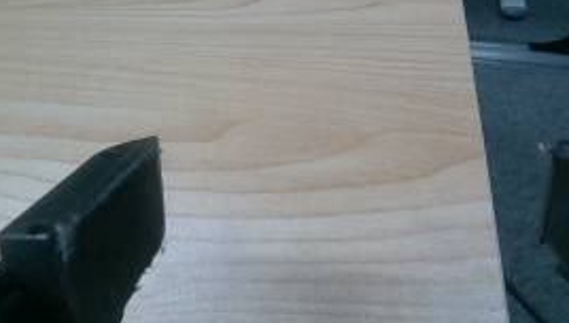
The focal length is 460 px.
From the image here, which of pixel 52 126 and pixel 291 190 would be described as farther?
pixel 52 126

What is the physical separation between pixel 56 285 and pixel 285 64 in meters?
0.158

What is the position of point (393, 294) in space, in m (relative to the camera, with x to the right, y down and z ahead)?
(0.031, 0.038, 0.131)

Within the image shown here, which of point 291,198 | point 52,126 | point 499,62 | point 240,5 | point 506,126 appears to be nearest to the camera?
point 291,198

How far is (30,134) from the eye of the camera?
188 millimetres

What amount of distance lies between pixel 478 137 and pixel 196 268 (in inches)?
4.36

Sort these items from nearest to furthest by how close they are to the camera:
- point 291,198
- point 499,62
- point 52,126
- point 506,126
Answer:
point 291,198 < point 52,126 < point 506,126 < point 499,62

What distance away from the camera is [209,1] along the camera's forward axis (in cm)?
25.2

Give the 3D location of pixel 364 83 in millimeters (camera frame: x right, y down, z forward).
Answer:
(34, -33, 195)

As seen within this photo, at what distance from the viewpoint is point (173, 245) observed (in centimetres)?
14.8

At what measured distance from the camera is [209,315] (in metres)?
0.132

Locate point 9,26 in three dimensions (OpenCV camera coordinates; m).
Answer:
(-0.146, -0.072, 0.247)

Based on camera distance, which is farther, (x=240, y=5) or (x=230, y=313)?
(x=240, y=5)

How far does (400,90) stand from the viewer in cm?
19.0

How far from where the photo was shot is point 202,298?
0.443 feet

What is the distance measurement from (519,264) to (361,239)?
81.2 cm

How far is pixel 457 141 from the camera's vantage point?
169mm

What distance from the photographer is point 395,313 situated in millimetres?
128

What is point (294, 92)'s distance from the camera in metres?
0.194

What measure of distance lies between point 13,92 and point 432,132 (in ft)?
0.591

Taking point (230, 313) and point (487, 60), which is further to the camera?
point (487, 60)

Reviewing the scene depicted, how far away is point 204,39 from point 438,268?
0.154 meters

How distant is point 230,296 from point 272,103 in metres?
0.084
